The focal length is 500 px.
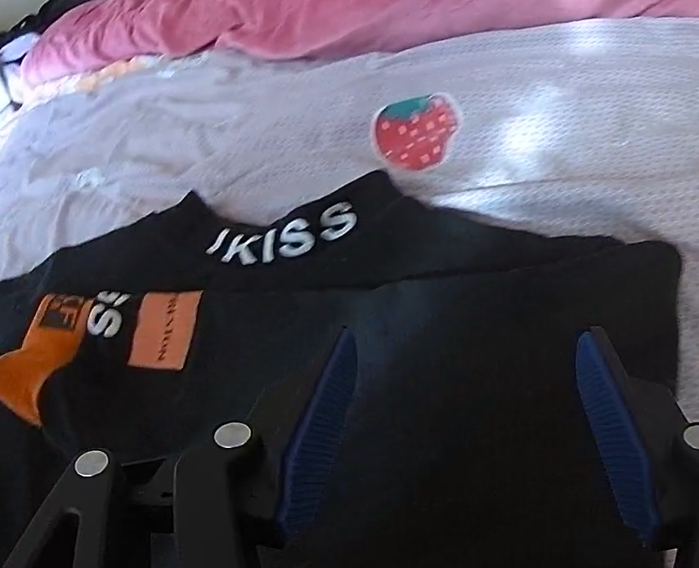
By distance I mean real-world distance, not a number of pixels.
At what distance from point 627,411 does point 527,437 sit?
83mm

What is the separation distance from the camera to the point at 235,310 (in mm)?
252

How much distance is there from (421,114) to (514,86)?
0.223 feet

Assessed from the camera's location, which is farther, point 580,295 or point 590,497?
point 580,295

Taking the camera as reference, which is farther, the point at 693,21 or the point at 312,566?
the point at 693,21

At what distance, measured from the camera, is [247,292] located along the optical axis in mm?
258

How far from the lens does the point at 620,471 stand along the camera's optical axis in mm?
76

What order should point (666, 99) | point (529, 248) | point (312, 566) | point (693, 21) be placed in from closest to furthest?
1. point (312, 566)
2. point (529, 248)
3. point (666, 99)
4. point (693, 21)

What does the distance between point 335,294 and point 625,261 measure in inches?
5.10

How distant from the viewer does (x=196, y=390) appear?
0.229 m

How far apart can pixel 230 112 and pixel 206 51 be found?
18.0 cm

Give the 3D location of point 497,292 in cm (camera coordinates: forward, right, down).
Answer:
(19.8, 6.0, 0.4)

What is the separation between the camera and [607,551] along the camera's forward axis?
0.395 feet

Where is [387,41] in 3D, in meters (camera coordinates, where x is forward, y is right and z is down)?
(0.392, 0.026, -0.205)

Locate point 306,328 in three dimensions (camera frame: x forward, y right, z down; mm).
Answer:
(230, -20, 21)

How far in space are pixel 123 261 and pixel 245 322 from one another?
0.114 meters

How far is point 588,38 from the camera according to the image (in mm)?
319

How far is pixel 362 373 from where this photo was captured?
20.3 cm

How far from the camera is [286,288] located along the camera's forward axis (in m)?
0.252

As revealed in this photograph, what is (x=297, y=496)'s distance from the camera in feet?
0.254

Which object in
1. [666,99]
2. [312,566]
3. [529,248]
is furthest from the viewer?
[666,99]

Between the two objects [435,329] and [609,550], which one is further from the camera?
[435,329]
